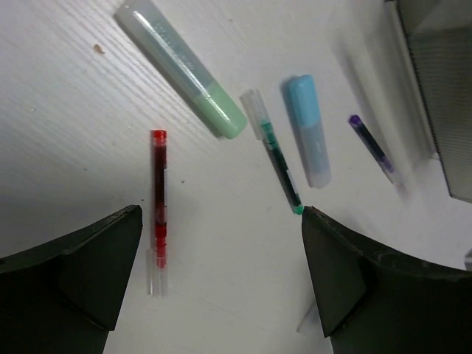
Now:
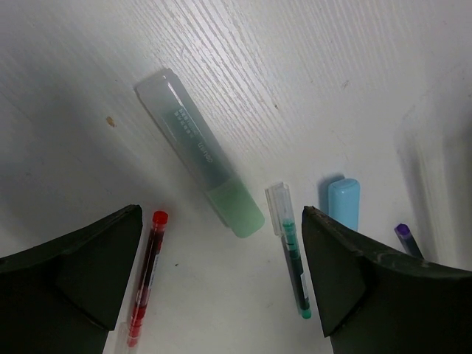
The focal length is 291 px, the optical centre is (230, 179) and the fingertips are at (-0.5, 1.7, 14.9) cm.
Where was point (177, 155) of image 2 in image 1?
[159, 72]
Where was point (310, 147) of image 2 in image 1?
[265, 53]
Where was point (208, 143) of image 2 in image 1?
[187, 52]
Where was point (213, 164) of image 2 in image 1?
[195, 71]
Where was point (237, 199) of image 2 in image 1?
[220, 101]
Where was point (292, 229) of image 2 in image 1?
[270, 128]
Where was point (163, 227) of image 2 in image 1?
[164, 141]
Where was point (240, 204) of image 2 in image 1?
[223, 105]
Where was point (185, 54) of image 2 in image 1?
out of view
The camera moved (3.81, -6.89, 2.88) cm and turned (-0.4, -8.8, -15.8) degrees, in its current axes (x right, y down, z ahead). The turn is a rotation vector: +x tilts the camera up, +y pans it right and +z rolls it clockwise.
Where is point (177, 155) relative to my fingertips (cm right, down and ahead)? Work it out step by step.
In image 1: (159, 72)
Lens distortion: small
Corrected for the turn = (159, 72) rotated by (0.4, 8.8, 15.8) degrees = (236, 63)
Parallax in y = 63 - 155 = -92 px
Pixels from centre = 63 - 179 = -116 px
Depth = (focal length * move down - pixels from centre * move ahead) / parallax = (291 * (-6.89) - (-116) * 2.88) / (-92) = (-2004.99 - (-334.08)) / (-92) = -1670.91 / (-92) = 18.2 cm
Right of the camera = (x - centre x) * depth / focal length = (177 - 230) * 18.2 / 291 = -3.3 cm
Down from the camera = (y - centre y) * depth / focal length = (155 - 179) * 18.2 / 291 = -1.5 cm
From the fingertips = (right, down, depth) - fingertips = (-3.3, -1.5, 18.2) - (-0.5, 1.7, 14.9) = (-2.8, -3.2, 3.3) cm
Between the fingers? no
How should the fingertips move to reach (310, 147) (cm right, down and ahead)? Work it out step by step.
In image 1: (265, 53)
Lens distortion: small
Corrected for the turn = (265, 53) rotated by (0.4, 8.8, 15.8) degrees = (346, 67)
Parallax in y = 67 - 147 = -80 px
Pixels from centre = 67 - 179 = -112 px
Depth = (focal length * move down - pixels from centre * move ahead) / parallax = (291 * (-6.89) - (-112) * 2.88) / (-80) = (-2004.99 - (-322.56)) / (-80) = -1682.43 / (-80) = 21.0 cm
Right of the camera = (x - centre x) * depth / focal length = (310 - 230) * 21.0 / 291 = 5.8 cm
Down from the camera = (y - centre y) * depth / focal length = (147 - 179) * 21.0 / 291 = -2.3 cm
From the fingertips = (right, down, depth) - fingertips = (5.8, -2.3, 21.0) - (-0.5, 1.7, 14.9) = (6.3, -4.0, 6.1) cm
Between the fingers? no
